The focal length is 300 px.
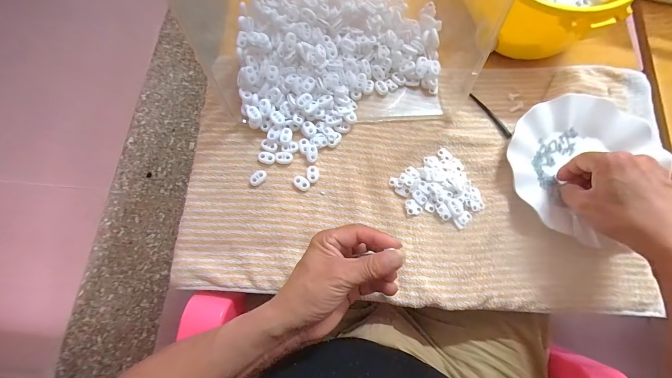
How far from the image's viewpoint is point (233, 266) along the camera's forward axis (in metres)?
0.352

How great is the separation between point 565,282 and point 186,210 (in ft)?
1.501

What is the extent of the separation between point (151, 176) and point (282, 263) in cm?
80.6

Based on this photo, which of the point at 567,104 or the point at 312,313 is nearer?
the point at 312,313

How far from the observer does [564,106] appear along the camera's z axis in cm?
37.9

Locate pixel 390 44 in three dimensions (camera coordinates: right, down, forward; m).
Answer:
(0.074, -0.199, 0.409)

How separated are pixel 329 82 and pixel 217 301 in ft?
0.999

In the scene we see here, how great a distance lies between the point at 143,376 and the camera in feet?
0.898

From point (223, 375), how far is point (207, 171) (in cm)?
23.3

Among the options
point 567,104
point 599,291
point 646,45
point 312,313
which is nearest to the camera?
point 312,313

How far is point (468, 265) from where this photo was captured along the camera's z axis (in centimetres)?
34.7

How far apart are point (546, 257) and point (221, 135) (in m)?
0.435

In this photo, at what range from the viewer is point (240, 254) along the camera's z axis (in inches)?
13.99

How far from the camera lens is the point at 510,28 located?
0.369m

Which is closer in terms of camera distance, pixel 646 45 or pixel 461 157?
pixel 461 157

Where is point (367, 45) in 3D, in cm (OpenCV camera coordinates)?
(4.3, -19.4, 40.2)

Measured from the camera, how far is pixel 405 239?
358mm

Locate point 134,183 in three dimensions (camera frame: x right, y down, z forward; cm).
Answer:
(-63.7, -1.8, 94.0)

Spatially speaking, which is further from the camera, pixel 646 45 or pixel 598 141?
pixel 646 45

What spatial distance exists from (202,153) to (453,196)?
327mm

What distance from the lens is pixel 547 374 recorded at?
36.7 centimetres

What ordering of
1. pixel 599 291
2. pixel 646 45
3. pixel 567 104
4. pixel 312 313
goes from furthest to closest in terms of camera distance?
pixel 646 45, pixel 567 104, pixel 599 291, pixel 312 313

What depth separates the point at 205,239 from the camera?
1.197 ft
